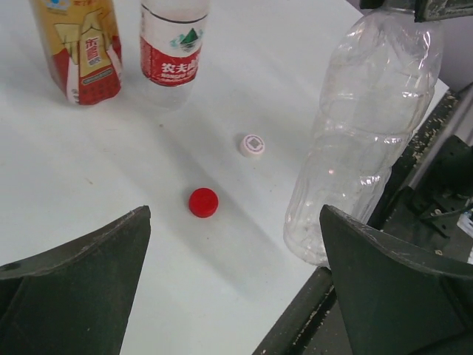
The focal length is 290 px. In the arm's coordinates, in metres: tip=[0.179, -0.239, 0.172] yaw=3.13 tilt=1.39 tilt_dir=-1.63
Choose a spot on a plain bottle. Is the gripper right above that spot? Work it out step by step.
Plain bottle: at (381, 74)
Where the gripper would land: (193, 272)
Offset right in the image ~ 0.064 m
Offset up in the image ~ 0.063 m
Image right, in the arm's axes = (cos(yaw), sin(yaw)) = (cos(3.13), sin(3.13)) = (-1.000, 0.012)
Image up, in the arm's axes = (-sin(yaw), cos(yaw)) = (-0.012, -1.000)
Move = offset right * image right + offset up * image up = 0.064 * (-1.000, 0.012) + 0.063 * (-0.012, -1.000) = (-0.065, -0.062) m
Target = tip + move = (0.179, -0.239) + (-0.065, -0.062) = (0.114, -0.301) m
Length of the move = sqrt((-0.065)**2 + (-0.062)**2) = 0.090 m
Lined up (within 0.02 m)? 0.090 >= 0.02, so no
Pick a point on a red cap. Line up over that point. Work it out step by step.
Red cap: at (204, 200)
Where the gripper would land: (193, 272)
Offset right in the image ~ 0.004 m
Offset up in the image ~ 0.074 m
Image right, in the arm's axes = (cos(yaw), sin(yaw)) = (cos(3.13), sin(3.13)) = (-1.000, 0.012)
Image up, in the arm's axes = (-sin(yaw), cos(yaw)) = (-0.012, -1.000)
Move = offset right * image right + offset up * image up = 0.004 * (-1.000, 0.012) + 0.074 * (-0.012, -1.000) = (-0.005, -0.074) m
Target = tip + move = (0.179, -0.239) + (-0.005, -0.074) = (0.174, -0.313) m
Length of the move = sqrt((-0.005)**2 + (-0.074)**2) = 0.074 m
Lined up before the move (within 0.02 m)? 0.074 >= 0.02, so no
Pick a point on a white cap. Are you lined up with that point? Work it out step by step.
White cap: at (252, 146)
Where the gripper would land: (193, 272)
Offset right in the image ~ 0.060 m
Offset up in the image ~ 0.154 m
Image right, in the arm's axes = (cos(yaw), sin(yaw)) = (cos(3.13), sin(3.13)) = (-1.000, 0.012)
Image up, in the arm's axes = (-sin(yaw), cos(yaw)) = (-0.012, -1.000)
Move = offset right * image right + offset up * image up = 0.060 * (-1.000, 0.012) + 0.154 * (-0.012, -1.000) = (-0.062, -0.153) m
Target = tip + move = (0.179, -0.239) + (-0.062, -0.153) = (0.117, -0.392) m
Length of the move = sqrt((-0.062)**2 + (-0.153)**2) = 0.165 m
Lined up (within 0.02 m)? 0.165 >= 0.02, so no
